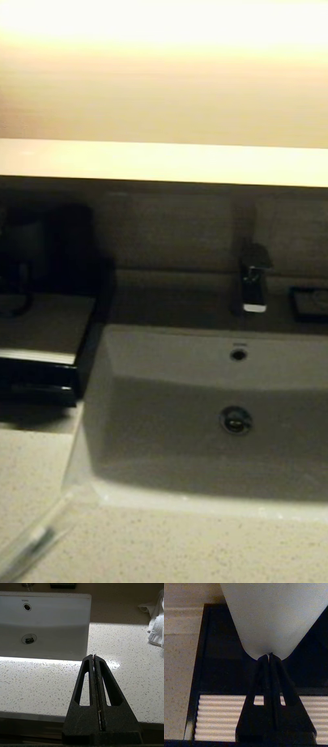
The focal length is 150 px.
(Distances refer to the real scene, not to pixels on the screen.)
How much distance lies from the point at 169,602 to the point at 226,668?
0.13m

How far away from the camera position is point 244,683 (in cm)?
15.5

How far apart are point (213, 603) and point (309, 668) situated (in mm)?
145

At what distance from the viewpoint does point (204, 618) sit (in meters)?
0.19

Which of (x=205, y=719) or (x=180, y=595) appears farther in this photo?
(x=180, y=595)

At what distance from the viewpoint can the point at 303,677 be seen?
151 mm

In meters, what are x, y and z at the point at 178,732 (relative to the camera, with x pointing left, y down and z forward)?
(0.089, 0.089, 0.199)

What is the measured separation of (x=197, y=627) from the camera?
0.24 m

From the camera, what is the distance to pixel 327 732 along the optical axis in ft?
0.43

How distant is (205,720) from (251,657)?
0.08 m

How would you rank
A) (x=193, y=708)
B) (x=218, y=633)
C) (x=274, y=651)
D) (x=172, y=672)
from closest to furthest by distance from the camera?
(x=274, y=651) → (x=193, y=708) → (x=218, y=633) → (x=172, y=672)

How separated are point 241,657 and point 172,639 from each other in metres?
0.15

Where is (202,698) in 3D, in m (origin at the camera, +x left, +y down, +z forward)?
(0.044, 0.035, 0.153)

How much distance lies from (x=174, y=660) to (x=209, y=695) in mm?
117

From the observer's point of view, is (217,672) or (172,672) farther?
(172,672)

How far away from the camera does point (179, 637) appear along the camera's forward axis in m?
0.25

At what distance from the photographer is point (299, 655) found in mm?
160

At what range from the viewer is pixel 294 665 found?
15.7 centimetres

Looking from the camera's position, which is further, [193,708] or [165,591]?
[165,591]

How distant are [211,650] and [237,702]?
66 mm

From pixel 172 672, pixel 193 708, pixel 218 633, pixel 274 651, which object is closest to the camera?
pixel 274 651

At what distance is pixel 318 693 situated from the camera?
144 mm

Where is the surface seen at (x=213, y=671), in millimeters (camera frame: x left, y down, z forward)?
(34, 7, 162)
